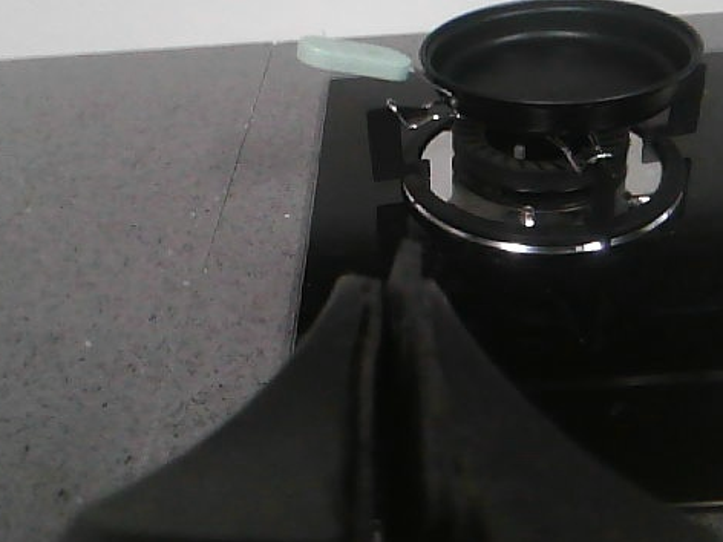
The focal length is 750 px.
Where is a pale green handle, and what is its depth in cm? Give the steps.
Location: (337, 55)
Edge pixels: (298, 49), (411, 67)
Apparent size = sqrt((411 - 298)**2 + (67 - 49)**2) = 114 px
Physical size ~ 6.4 cm
Depth = focal length * physical size / apparent size = 750 * 6.4 / 114 = 42.1 cm
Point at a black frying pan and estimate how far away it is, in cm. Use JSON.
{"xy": [544, 65], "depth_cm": 50.2}
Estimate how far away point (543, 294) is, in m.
0.393
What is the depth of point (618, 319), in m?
0.375
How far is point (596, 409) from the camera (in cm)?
33.0
